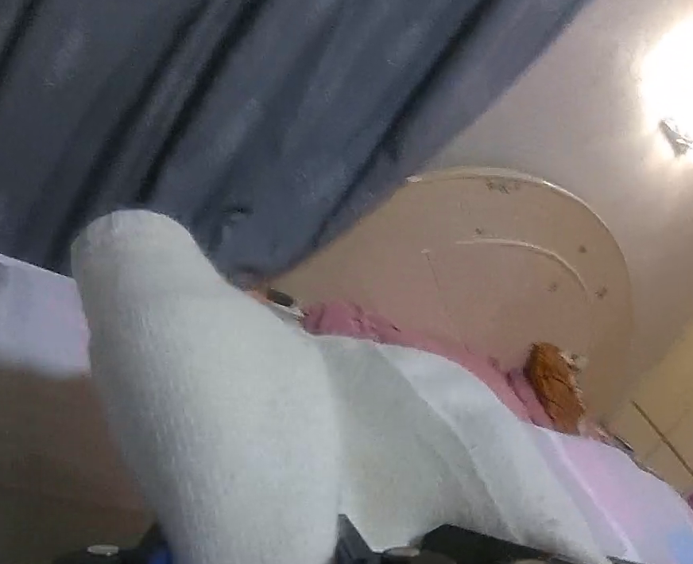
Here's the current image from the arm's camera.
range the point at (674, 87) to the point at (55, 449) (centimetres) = 210.5
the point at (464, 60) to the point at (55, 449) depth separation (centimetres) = 103.4
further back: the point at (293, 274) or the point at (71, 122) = point at (293, 274)
